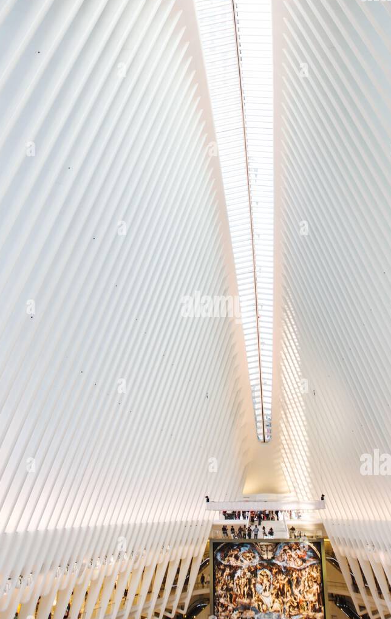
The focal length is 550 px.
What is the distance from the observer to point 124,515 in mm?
18969

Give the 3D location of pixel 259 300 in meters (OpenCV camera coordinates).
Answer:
(3.60, -0.50, 30.55)

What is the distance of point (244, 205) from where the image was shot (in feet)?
75.5

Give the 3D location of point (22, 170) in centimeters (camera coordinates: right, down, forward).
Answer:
(-283, -227, 917)

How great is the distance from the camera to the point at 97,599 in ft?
63.8

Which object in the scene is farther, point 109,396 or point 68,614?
point 68,614

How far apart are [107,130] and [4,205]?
2921 mm

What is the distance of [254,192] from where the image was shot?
871 inches

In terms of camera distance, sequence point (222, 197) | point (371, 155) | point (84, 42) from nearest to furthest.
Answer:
point (84, 42) < point (371, 155) < point (222, 197)

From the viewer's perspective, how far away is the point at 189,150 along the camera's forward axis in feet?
54.6

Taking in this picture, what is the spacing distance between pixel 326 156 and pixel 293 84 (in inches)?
87.6

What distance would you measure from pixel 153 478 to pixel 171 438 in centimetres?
170

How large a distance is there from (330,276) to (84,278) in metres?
9.07

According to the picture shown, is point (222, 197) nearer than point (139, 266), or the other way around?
point (139, 266)

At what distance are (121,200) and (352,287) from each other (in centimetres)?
747

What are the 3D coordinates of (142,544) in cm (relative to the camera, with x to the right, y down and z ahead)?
(-212, 936, 2140)

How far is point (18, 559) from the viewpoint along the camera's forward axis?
13341mm

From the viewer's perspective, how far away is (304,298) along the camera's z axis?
2277cm

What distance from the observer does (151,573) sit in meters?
24.0

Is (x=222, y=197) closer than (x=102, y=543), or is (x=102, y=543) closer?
(x=102, y=543)

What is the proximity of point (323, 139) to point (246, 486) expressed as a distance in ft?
134

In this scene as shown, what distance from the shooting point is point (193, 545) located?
2886 cm

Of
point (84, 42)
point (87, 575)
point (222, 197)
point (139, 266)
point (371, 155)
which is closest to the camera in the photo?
point (84, 42)
